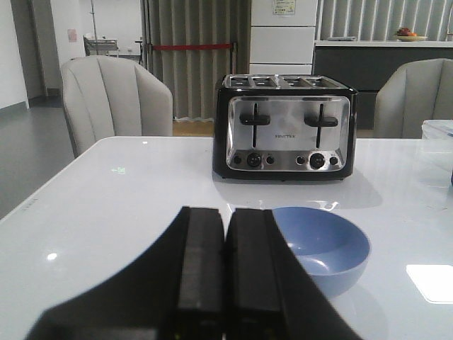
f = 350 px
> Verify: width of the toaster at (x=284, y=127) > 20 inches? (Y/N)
N
